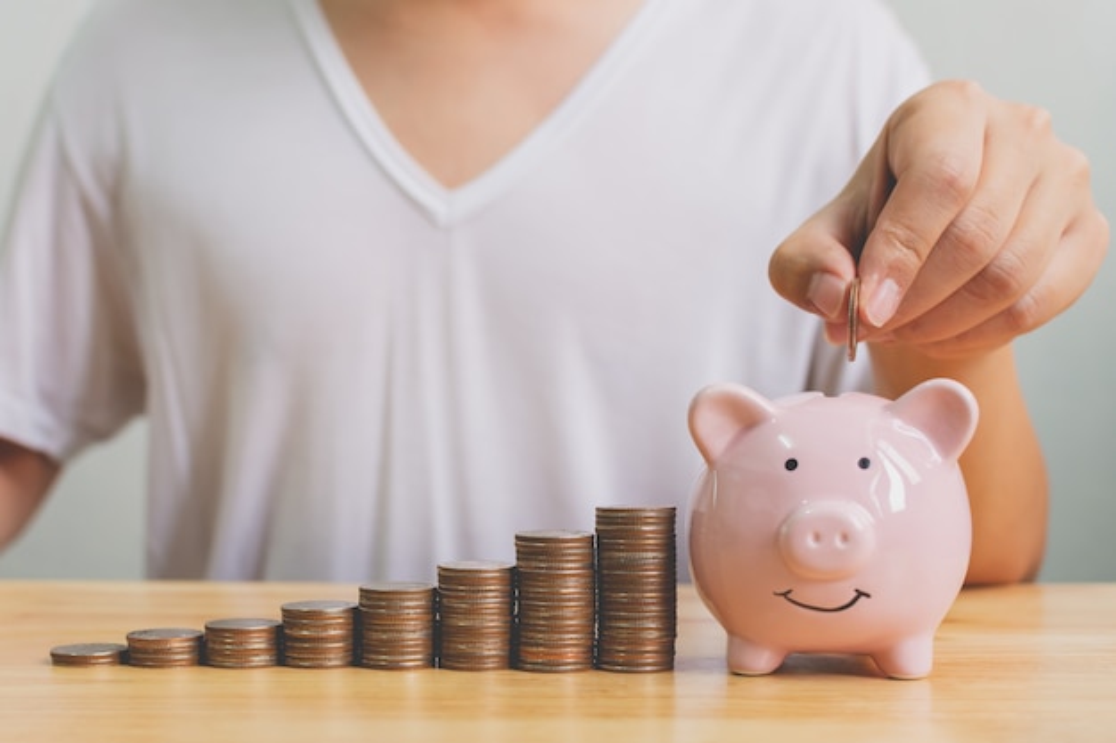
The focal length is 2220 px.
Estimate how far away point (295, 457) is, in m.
1.018
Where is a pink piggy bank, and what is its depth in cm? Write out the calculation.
Position in the image: (829, 522)
Edges: (722, 626), (965, 391)
Size in the image = sqrt((965 - 722)^2 + (626 - 391)^2) = 338 px
Real size ≈ 10.0 cm
Distance = focal length * real size / size in the image = 2220 * 10.0 / 338 = 65.7 cm
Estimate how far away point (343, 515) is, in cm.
101.3
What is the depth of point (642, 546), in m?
0.674
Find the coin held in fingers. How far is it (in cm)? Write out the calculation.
Position in the image: (854, 316)
Edges: (851, 360), (856, 277)
Size in the image = sqrt((856 - 851)^2 + (360 - 277)^2) = 83 px
Real size ≈ 2.6 cm
Distance = focal length * real size / size in the image = 2220 * 2.6 / 83 = 69.5 cm
